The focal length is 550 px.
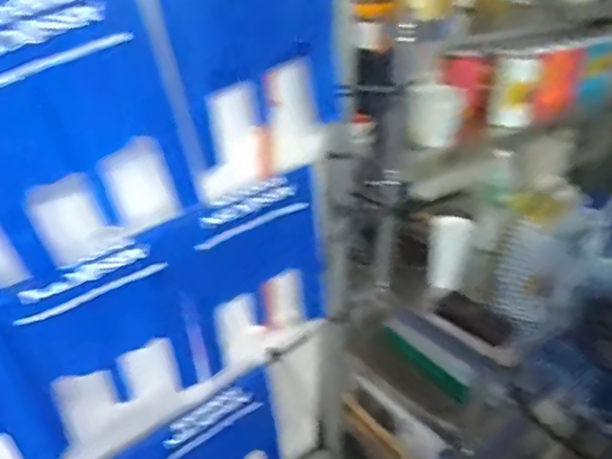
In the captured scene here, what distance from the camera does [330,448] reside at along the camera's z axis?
1.578m

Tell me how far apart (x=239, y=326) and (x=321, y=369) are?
1.130 feet

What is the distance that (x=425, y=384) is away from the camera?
4.904 feet

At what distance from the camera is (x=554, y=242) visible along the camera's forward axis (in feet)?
3.797

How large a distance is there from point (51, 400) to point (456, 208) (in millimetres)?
1174

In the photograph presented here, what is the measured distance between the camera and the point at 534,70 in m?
1.569

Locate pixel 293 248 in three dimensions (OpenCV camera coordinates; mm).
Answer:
(-30, 42, 1228)

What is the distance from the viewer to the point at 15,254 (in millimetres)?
809

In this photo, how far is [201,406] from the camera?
119.9 centimetres

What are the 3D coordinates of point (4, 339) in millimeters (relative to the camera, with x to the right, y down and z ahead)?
(-486, 177, 860)

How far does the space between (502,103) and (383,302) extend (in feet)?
1.897

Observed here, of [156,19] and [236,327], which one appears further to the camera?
[236,327]

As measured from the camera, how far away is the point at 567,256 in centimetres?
113.5

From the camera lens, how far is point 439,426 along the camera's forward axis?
57.94 inches

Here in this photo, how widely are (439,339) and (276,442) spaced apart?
1.699 feet

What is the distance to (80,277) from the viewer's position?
2.945ft

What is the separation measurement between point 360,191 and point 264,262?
270 mm

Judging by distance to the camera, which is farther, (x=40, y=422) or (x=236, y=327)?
(x=236, y=327)

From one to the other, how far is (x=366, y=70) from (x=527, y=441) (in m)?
1.004

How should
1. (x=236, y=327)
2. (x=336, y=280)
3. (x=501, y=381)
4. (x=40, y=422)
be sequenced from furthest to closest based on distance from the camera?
(x=336, y=280) > (x=236, y=327) > (x=501, y=381) > (x=40, y=422)

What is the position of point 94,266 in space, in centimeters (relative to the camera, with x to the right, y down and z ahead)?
(-36.2, 6.3, 92.2)

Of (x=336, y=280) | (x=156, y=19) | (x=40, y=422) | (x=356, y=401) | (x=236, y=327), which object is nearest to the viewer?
(x=156, y=19)

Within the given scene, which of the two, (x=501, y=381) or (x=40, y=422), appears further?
(x=501, y=381)
